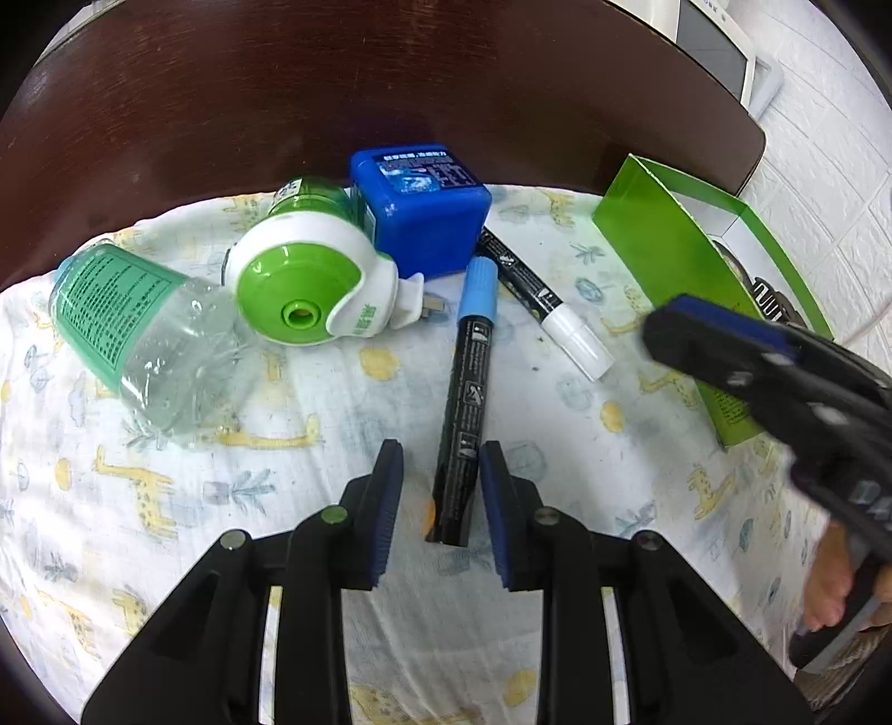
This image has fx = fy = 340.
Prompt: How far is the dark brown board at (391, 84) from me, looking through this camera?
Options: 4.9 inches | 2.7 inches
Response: 4.9 inches

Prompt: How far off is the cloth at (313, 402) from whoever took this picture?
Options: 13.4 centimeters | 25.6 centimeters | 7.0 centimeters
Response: 13.4 centimeters

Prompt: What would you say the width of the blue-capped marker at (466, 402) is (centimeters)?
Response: 1.6 centimeters.

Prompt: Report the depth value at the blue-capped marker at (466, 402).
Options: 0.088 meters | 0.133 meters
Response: 0.133 meters

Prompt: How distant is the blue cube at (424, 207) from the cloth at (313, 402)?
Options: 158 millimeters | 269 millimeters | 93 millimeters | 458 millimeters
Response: 93 millimeters

